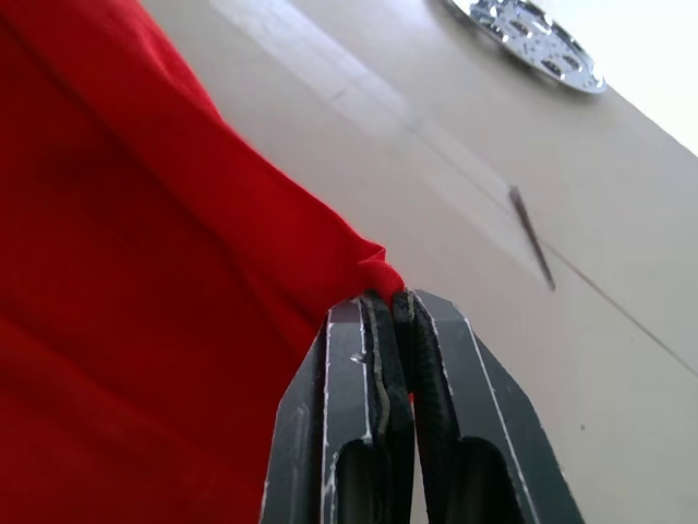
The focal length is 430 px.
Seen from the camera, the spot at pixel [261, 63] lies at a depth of 8 in.
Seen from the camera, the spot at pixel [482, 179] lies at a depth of 10 in.
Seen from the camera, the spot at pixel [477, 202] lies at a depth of 9 in.
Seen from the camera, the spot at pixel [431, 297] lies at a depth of 3 in.
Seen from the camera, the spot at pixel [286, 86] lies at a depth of 8 in.
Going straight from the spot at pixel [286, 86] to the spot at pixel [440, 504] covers 8 in.
